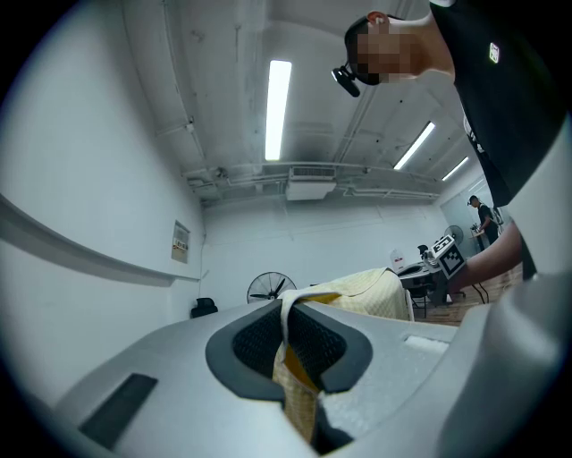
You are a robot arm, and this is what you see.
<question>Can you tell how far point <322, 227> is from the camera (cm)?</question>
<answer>295 centimeters.</answer>
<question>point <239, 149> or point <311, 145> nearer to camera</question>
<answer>Point <239, 149>.</answer>
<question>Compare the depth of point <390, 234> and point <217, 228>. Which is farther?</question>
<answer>Point <390, 234>.</answer>
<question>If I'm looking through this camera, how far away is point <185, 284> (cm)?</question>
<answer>169 centimeters.</answer>
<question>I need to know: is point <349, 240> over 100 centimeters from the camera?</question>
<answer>Yes.</answer>
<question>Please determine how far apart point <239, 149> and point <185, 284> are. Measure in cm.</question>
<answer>234 centimeters.</answer>
